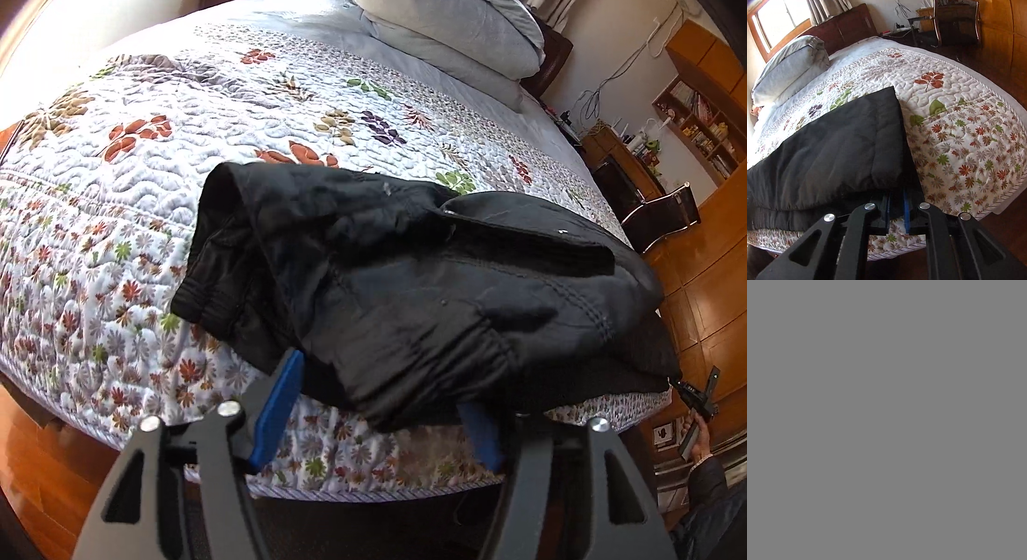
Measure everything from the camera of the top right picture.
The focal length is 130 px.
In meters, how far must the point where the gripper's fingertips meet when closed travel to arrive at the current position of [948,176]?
0.056

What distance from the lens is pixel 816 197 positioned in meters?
0.125

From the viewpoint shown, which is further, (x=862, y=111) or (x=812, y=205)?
(x=862, y=111)

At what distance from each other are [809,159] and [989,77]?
1.422 meters

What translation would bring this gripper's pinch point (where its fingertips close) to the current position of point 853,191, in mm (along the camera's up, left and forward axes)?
(-2, 40, -18)

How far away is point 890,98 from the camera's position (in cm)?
18.8

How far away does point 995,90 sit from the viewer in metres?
0.172

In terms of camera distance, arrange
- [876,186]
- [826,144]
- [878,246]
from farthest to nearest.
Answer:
[826,144] > [878,246] > [876,186]

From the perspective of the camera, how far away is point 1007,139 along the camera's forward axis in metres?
0.118

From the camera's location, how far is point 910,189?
0.098 m

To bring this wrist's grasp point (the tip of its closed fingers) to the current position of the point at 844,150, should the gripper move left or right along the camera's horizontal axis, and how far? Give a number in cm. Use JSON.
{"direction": "left", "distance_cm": 5.8}

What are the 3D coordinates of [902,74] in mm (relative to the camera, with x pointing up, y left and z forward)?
(157, -34, 286)

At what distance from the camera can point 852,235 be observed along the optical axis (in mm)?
50

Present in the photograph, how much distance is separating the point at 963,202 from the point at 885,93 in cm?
18.5

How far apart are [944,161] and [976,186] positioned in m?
0.047

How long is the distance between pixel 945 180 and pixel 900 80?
229 millimetres

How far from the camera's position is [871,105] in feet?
0.616

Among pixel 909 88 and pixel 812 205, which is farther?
pixel 909 88

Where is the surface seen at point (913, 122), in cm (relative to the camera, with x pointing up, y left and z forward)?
(2.5, -3.6, 18.1)

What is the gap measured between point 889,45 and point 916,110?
0.649 meters

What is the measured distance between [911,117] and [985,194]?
0.459 feet

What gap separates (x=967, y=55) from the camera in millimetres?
1012

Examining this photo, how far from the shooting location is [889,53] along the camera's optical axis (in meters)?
0.477

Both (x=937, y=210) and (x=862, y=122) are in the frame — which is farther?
(x=862, y=122)

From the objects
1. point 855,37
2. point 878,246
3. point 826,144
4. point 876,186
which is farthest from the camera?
point 855,37

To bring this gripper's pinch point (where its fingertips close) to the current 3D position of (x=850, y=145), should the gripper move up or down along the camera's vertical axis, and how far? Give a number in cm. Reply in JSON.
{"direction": "up", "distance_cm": 3.7}

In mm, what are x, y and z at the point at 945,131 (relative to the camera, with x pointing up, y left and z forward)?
(12, -73, 155)
